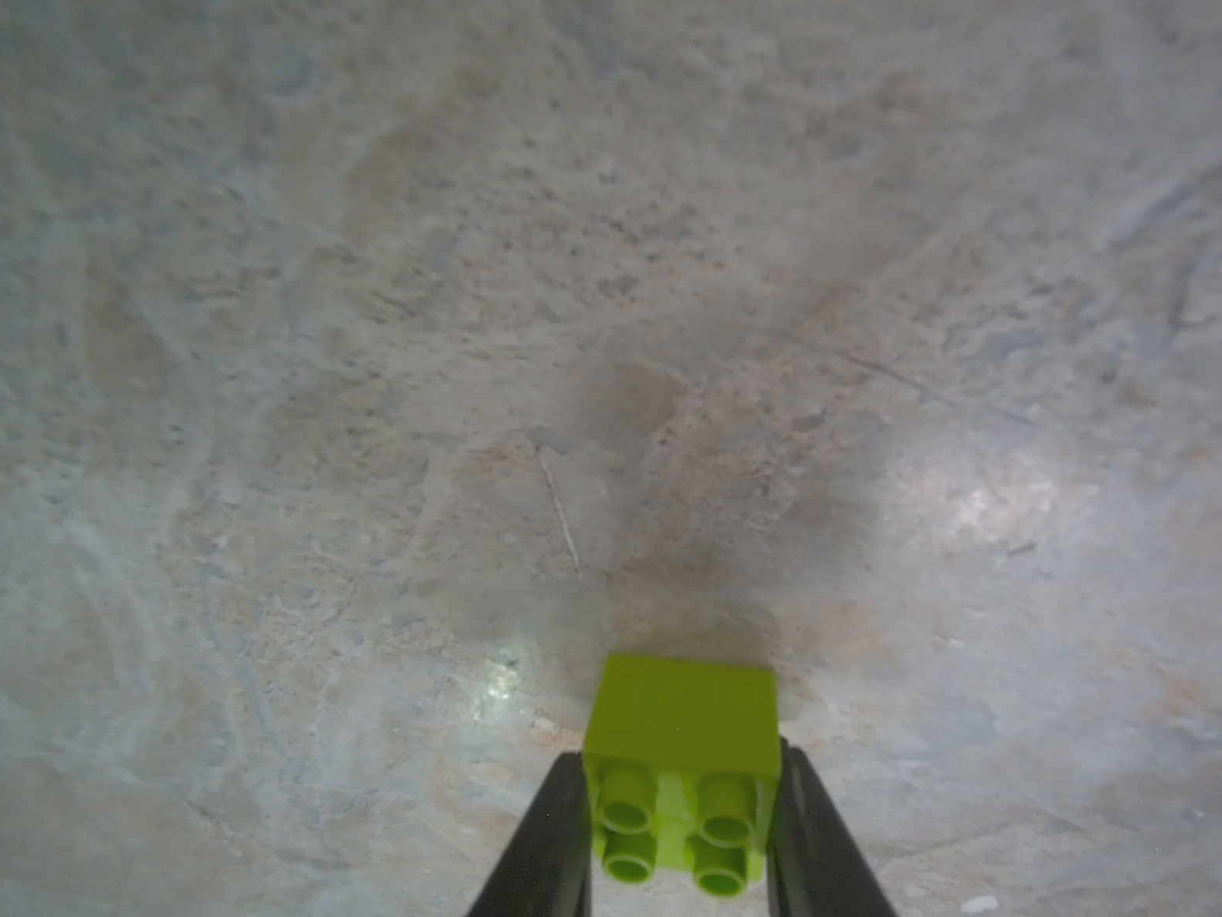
The span of the lime-green square brick at column 684, row 736 from edge to edge is 3.0 centimeters.
The depth of the lime-green square brick at column 684, row 736 is 8.3 centimeters.
